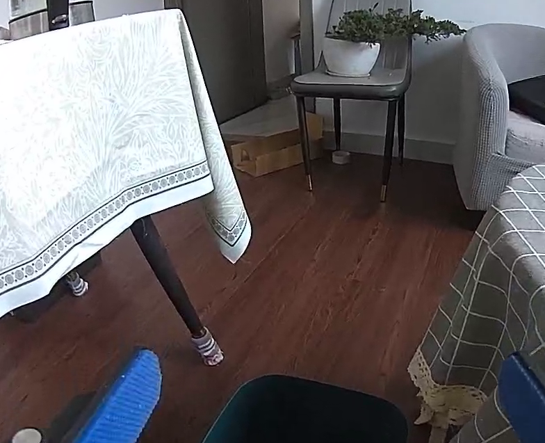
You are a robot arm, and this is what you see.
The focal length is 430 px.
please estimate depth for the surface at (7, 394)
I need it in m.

Roughly 0.840 metres from the viewpoint.

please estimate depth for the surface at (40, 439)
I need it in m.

Roughly 0.073 metres from the viewpoint.

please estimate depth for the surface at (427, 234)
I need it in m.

Roughly 1.314 metres from the viewpoint.

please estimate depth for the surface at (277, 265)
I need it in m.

Roughly 1.246 metres from the viewpoint.

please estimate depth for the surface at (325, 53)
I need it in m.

Roughly 1.545 metres from the viewpoint.

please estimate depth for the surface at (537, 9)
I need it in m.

Roughly 1.337 metres from the viewpoint.

